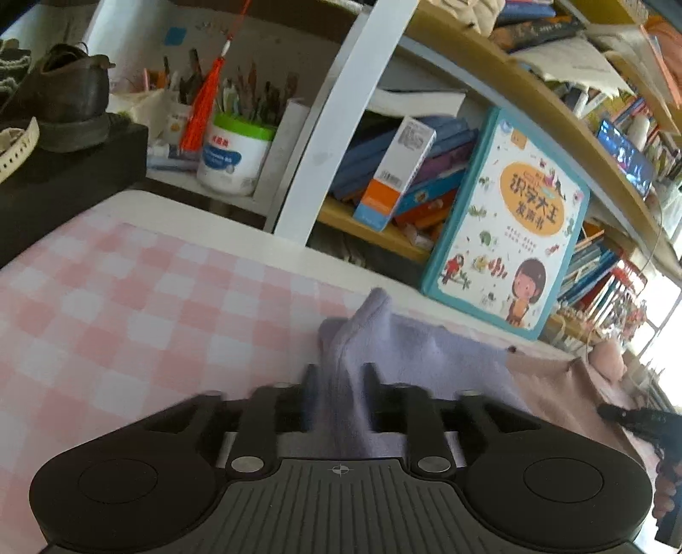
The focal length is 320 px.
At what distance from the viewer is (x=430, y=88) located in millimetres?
456

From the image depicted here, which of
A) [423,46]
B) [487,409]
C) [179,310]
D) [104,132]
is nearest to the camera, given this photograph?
[487,409]

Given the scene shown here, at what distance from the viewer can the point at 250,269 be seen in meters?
0.275

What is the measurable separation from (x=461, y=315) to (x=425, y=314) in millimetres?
77

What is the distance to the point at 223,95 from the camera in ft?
1.286

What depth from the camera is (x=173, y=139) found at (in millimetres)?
406

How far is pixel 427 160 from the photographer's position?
16.04 inches

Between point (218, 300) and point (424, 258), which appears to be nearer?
point (218, 300)

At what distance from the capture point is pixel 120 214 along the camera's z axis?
25.3cm

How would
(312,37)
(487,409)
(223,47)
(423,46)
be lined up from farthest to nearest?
(312,37)
(423,46)
(223,47)
(487,409)

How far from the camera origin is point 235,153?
357 mm

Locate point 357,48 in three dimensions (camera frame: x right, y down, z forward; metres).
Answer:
(0.016, -0.249, 0.252)

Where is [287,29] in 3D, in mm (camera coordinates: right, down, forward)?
(-103, -502, 442)

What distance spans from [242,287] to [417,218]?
0.976 ft

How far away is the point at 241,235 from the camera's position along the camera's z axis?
323mm

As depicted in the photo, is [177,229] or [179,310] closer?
[179,310]

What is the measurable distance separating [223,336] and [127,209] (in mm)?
197

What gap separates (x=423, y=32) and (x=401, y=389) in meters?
0.439

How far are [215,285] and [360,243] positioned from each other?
266 millimetres

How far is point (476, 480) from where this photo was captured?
0.173 feet

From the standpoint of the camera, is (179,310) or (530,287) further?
(530,287)

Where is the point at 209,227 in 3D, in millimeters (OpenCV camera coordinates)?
(-138, -70, 308)

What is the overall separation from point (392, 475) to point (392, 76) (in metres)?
0.606
